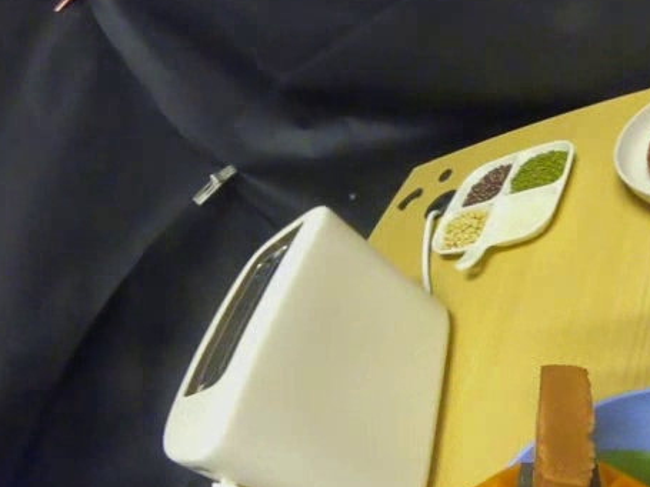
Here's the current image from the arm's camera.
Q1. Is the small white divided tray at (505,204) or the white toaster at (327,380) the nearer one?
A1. white toaster

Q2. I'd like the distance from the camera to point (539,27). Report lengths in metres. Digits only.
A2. 0.497

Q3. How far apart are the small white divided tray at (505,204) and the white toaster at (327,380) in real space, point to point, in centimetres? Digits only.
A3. 28.1

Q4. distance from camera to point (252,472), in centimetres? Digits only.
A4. 23.0

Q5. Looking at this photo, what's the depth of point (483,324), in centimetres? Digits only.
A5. 35.7

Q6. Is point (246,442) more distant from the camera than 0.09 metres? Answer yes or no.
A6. yes

